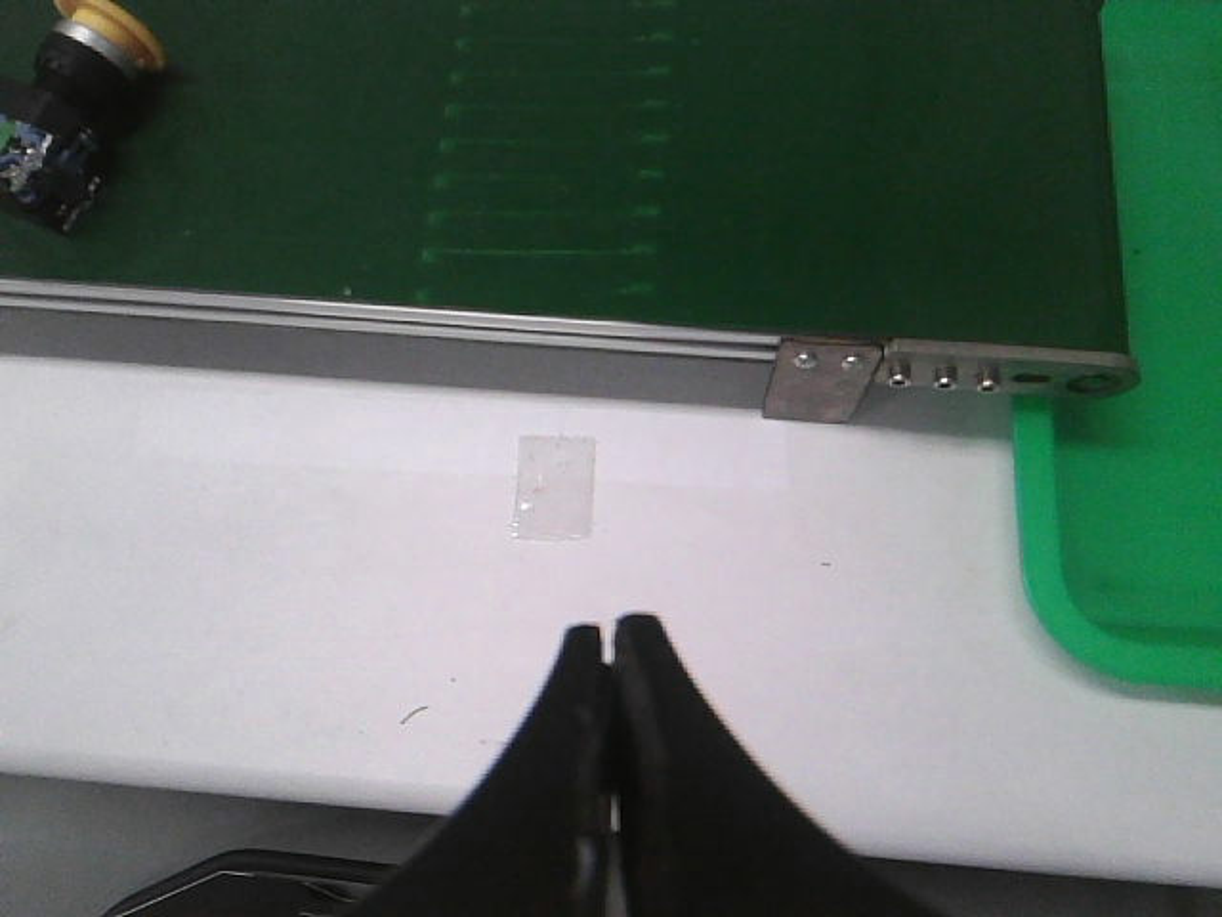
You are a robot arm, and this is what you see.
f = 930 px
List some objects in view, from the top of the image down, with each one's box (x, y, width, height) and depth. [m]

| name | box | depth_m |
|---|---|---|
| green plastic tray | [1016, 0, 206, 690] | 0.345 |
| dark green metal panel | [0, 0, 1127, 352] | 0.320 |

